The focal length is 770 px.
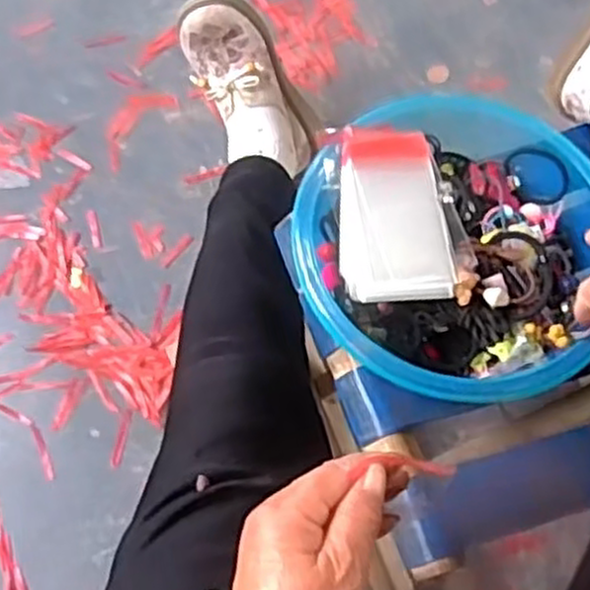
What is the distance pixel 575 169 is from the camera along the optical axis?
564 millimetres

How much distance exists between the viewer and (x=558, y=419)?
0.641m

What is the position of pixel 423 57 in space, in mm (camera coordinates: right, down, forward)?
(165, -306, 991)

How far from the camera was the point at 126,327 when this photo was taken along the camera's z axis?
0.855 metres

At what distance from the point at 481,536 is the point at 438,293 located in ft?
0.541

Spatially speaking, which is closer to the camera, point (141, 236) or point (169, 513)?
point (169, 513)

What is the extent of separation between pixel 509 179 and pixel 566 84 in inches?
7.50

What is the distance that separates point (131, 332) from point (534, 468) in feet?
1.537

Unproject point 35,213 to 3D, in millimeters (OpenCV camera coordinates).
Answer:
(-314, -97, 908)

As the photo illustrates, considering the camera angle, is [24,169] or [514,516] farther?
[24,169]

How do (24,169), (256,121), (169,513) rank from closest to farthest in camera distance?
(169,513) → (256,121) → (24,169)

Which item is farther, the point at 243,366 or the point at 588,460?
the point at 243,366

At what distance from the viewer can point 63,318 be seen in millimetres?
856

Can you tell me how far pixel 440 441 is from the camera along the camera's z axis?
81.9 centimetres

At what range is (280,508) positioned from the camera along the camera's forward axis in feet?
1.234

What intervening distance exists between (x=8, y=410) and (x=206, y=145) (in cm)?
39.1

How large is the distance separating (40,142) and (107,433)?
15.19 inches

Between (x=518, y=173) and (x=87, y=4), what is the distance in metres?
0.706

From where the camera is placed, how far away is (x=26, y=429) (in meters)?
0.812

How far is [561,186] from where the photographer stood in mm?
582

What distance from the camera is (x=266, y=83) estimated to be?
810mm

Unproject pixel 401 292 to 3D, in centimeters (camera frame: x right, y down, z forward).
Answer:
(7.2, -0.2, 52.8)

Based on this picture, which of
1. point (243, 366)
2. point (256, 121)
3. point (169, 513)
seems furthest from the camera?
point (256, 121)
